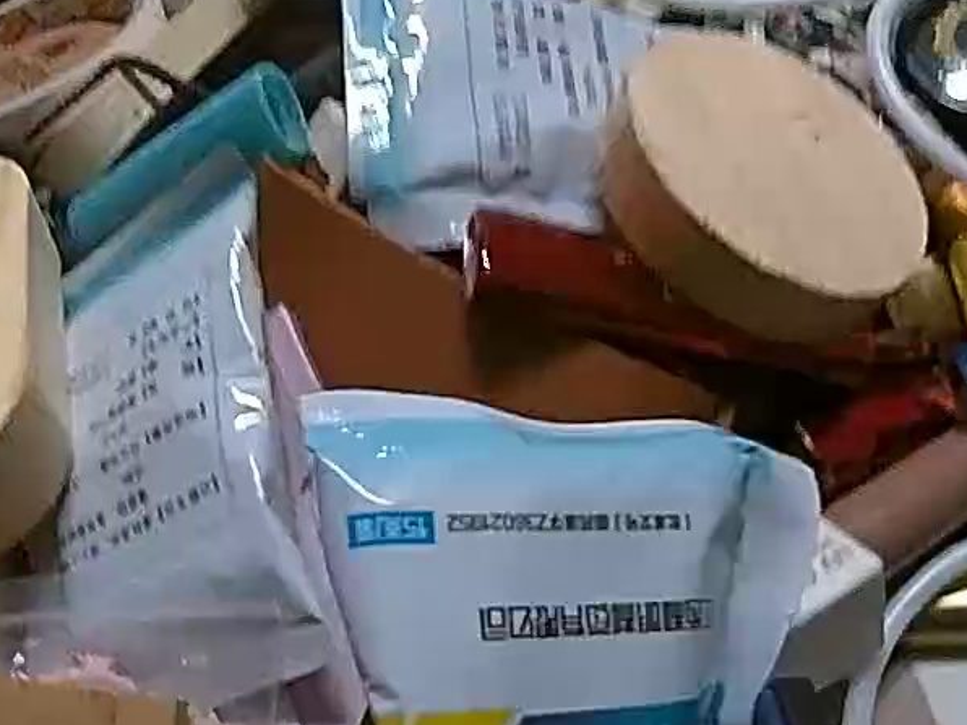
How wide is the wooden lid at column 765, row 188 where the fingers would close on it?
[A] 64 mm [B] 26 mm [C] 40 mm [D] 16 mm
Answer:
[A]
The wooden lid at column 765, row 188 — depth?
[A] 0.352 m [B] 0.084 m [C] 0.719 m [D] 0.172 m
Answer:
[D]
